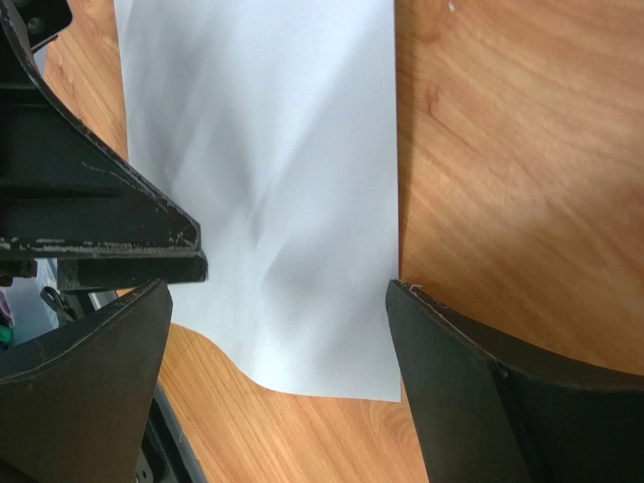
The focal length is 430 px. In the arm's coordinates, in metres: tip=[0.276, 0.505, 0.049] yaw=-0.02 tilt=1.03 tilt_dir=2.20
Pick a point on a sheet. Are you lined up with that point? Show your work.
Sheet: pixel (260, 84)
Where the gripper would land if lowered straight down: (338, 276)
Offset right in the picture ~ -0.043 m
Offset up in the picture ~ 0.079 m
Picture right, in the arm's axes = (cos(yaw), sin(yaw)) = (cos(-0.02), sin(-0.02)) = (1.000, -0.020)
Picture up, in the arm's axes = (-sin(yaw), cos(yaw)) = (0.020, 1.000)
Move = offset right * picture right + offset up * picture up = -0.043 * (1.000, -0.020) + 0.079 * (0.020, 1.000) = (-0.041, 0.080) m
Target = tip + move = (0.276, 0.505) + (-0.041, 0.080) = (0.235, 0.585) m
Distance to move = sqrt((-0.041)**2 + 0.080**2) = 0.090 m
Lined up (within 0.02 m)? 0.090 >= 0.02, so no
